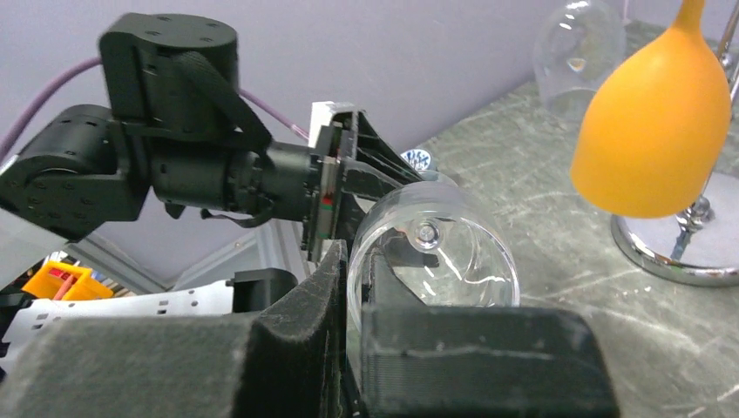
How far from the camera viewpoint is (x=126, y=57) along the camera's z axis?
0.198 meters

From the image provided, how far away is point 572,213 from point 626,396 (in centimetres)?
21.5

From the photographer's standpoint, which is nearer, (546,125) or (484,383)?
(484,383)

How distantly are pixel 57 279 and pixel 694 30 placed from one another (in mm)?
939

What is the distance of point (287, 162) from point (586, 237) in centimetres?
37.1

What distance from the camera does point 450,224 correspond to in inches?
6.71

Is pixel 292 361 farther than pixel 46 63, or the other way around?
pixel 46 63

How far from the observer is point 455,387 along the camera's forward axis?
0.098ft

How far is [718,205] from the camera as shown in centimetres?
39.3

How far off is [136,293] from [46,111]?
1.057ft

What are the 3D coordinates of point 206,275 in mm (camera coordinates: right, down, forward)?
(-305, 123, 675)

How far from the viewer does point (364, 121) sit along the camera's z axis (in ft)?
0.965

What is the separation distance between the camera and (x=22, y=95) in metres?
0.463

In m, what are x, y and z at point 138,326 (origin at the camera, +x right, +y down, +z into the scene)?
(-0.021, 0.011, 0.033)

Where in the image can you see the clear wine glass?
(436,252)

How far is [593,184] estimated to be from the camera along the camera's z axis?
0.267 metres

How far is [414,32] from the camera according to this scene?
0.583 m

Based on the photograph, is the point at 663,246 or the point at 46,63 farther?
the point at 46,63
